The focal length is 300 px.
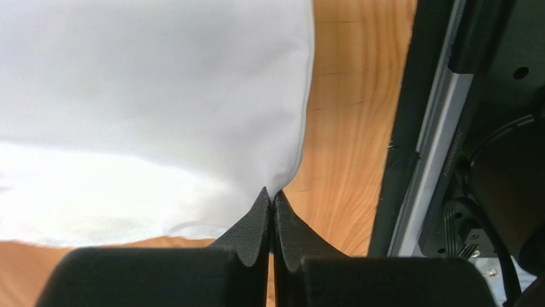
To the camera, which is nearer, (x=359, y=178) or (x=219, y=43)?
(x=219, y=43)

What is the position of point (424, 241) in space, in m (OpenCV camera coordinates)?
(0.116, 0.067, 0.225)

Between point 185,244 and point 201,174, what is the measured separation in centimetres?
9.4

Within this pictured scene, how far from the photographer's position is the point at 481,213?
0.201m

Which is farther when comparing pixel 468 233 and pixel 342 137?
pixel 468 233

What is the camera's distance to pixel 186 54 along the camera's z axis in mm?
158

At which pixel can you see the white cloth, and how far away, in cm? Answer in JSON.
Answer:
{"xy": [183, 94], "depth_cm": 17.2}

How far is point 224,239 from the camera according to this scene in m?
0.085

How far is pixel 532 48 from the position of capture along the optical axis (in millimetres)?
138

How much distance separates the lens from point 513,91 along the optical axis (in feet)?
0.491

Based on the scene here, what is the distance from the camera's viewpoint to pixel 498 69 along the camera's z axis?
14.4cm

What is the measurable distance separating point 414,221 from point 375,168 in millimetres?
62

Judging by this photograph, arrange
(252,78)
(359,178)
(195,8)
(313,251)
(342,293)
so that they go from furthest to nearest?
(359,178)
(252,78)
(195,8)
(313,251)
(342,293)

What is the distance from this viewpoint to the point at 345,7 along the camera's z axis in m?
0.138

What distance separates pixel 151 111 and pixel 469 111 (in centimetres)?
17.9

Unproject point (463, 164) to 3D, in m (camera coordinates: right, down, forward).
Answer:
(0.112, 0.006, 0.172)

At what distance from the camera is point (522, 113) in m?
0.148

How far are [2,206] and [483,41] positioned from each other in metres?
0.335
